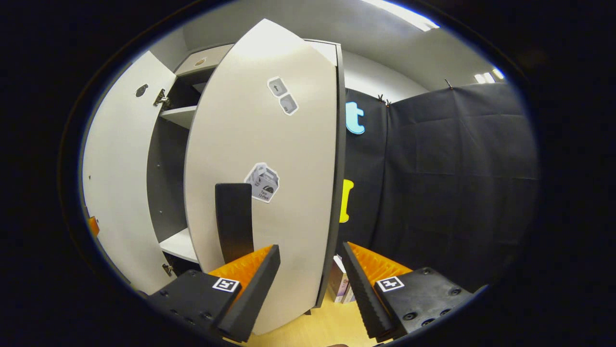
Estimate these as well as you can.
What's the z-distance of the spot at pixel [314, 167] from the camera (centimeters)?

28.4 cm

Could you estimate how far the spot at pixel [372, 220] is from the camera (centimeters)?

107.8 cm

Give me the depth of the spot at pixel [378, 128]. Answer in centimeters.

107.9 cm

